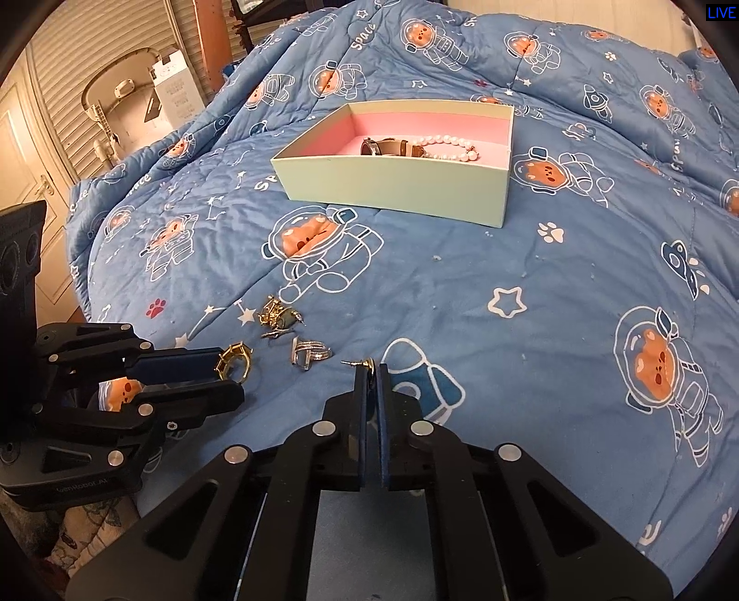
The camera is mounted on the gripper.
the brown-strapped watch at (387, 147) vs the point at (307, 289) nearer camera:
point at (307, 289)
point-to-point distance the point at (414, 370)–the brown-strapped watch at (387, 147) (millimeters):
224
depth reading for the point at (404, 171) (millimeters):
181
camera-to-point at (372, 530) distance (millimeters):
83
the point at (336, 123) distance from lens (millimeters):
285
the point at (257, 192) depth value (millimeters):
279
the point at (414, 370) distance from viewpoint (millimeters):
127
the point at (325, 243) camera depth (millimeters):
203
